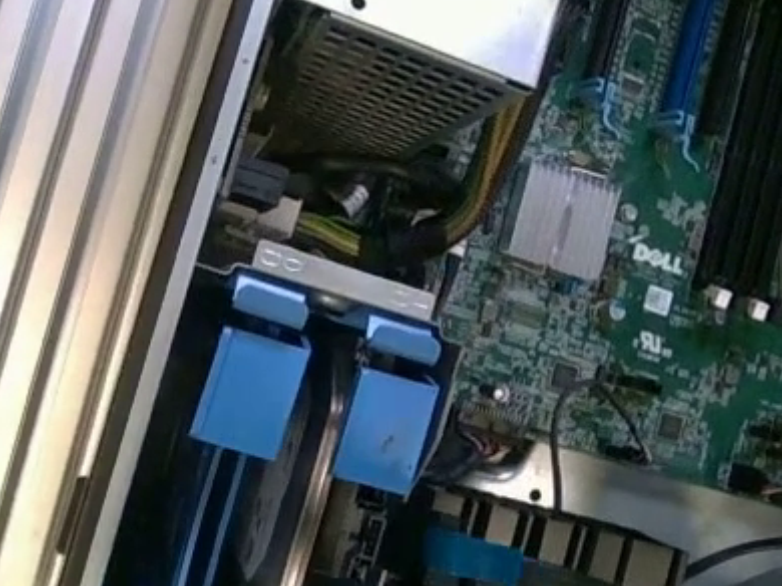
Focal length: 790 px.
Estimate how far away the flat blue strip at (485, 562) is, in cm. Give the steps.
True span ≈ 3.2 cm
Edge pixels: (425, 546), (522, 572)
Span in pixels = √((522 - 425)² + (572 - 546)²) = 100 px
Depth = focal length · true span / span in pixels = 790 · 3.2 / 100 = 25.3 cm
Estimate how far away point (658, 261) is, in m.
0.349
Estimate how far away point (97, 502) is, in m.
0.155
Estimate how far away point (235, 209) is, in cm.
22.7
